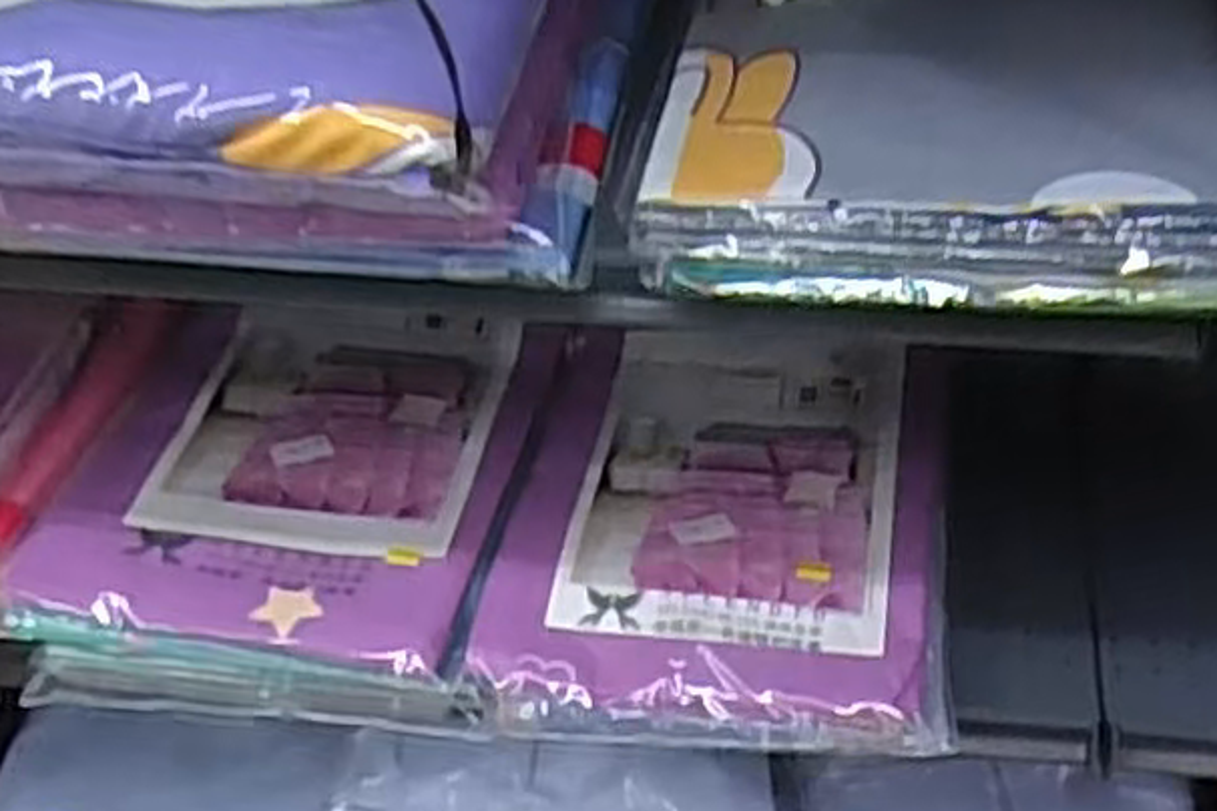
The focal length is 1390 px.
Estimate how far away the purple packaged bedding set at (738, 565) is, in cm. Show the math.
Opposite edges: (471, 614), (943, 614)
Real size: about 31.7 cm
Size in pixels = 943 - 471 = 472 px
Distance = focal length * real size / size in pixels = 1390 * 31.7 / 472 = 93.4 cm
